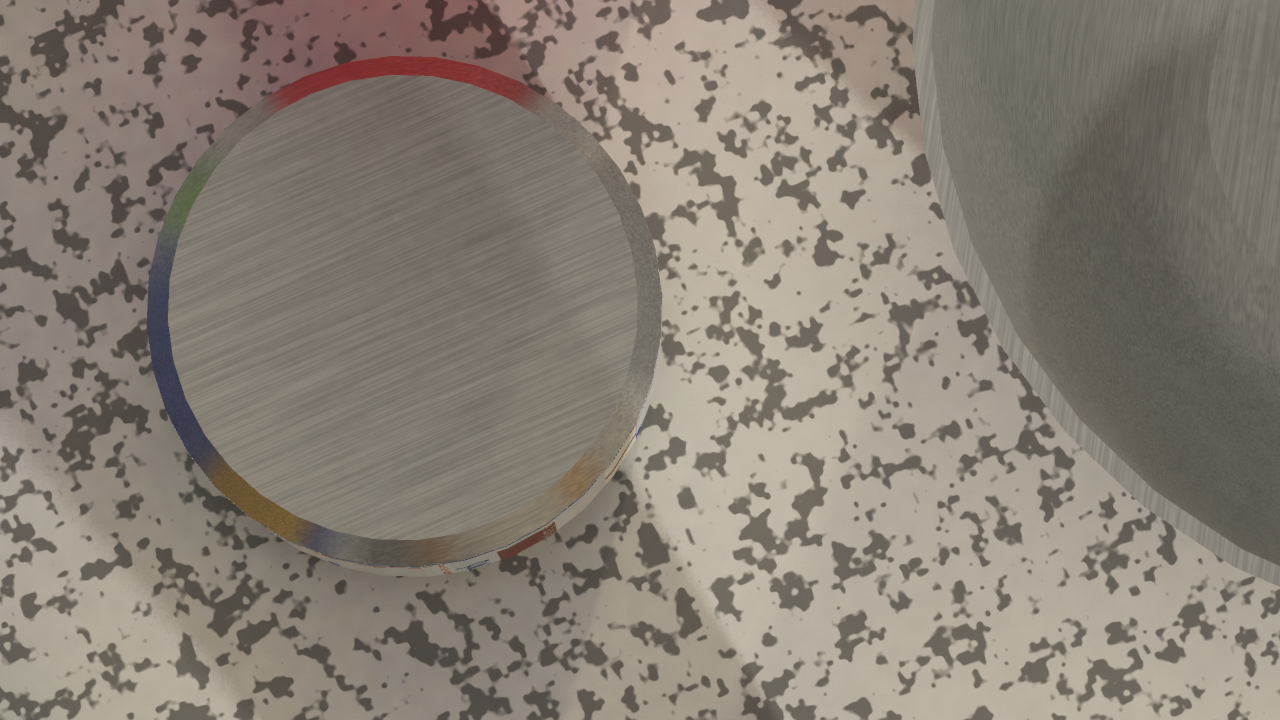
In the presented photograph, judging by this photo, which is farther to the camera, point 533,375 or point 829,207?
point 829,207

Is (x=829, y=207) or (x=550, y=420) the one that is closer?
(x=550, y=420)

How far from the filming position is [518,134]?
588mm

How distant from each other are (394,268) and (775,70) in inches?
3.28

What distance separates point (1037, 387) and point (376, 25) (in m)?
0.14

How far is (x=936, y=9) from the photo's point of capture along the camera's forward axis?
0.56 m

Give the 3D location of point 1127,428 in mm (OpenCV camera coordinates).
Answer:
(78, 11, 575)

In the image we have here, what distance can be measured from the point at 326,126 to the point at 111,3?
6.1 centimetres

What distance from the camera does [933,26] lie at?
56.0 cm

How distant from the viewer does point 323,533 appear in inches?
22.88

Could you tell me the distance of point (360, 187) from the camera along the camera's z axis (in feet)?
1.93

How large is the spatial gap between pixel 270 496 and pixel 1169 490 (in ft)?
0.47

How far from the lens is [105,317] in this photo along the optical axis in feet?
2.03

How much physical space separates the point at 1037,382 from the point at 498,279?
0.302ft

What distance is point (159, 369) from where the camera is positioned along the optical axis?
58.6 cm

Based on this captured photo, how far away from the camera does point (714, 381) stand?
0.62 m

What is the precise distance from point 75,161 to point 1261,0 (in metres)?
0.21

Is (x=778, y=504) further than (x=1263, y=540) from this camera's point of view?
Yes

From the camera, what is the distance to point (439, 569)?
59.6 cm

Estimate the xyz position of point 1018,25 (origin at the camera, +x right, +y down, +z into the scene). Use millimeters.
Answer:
(63, -56, 598)

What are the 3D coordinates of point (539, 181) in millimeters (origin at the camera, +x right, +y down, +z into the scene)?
(-17, -29, 587)
